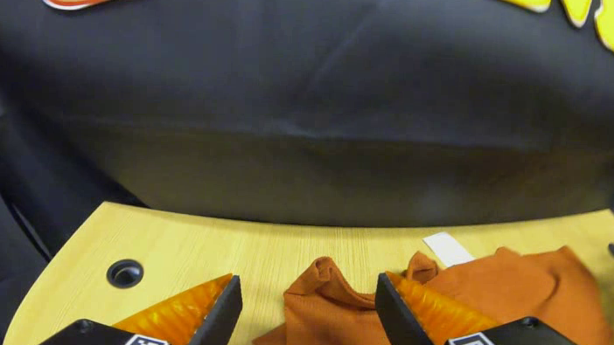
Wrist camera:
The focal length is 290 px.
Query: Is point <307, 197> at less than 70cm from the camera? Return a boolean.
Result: true
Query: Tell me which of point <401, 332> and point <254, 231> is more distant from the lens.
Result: Looks like point <254, 231>.
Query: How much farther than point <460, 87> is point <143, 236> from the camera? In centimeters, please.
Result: It's 14.6cm farther away.
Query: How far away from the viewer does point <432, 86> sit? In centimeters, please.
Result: That's 22.6cm.
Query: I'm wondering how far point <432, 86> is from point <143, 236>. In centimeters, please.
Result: About 44.2cm, straight-line.
